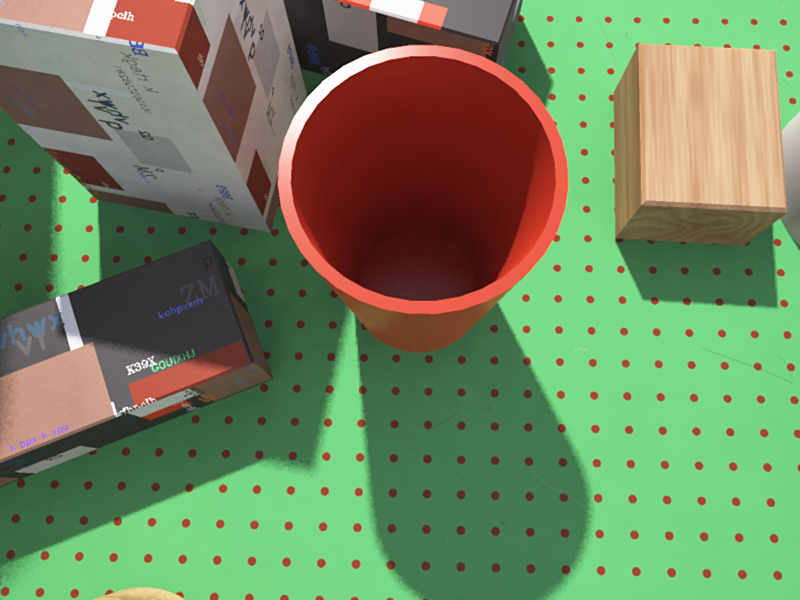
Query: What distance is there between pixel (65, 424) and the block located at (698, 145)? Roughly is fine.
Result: 22 cm
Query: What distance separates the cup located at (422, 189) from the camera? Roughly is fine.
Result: 25 cm
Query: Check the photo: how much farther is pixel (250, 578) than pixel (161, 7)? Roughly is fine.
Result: 8 cm
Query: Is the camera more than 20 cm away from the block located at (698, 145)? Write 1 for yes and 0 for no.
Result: 1
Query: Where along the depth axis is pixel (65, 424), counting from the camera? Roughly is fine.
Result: 23 cm
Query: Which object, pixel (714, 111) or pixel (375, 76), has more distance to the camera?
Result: pixel (714, 111)
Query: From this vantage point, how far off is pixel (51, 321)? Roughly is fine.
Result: 24 cm
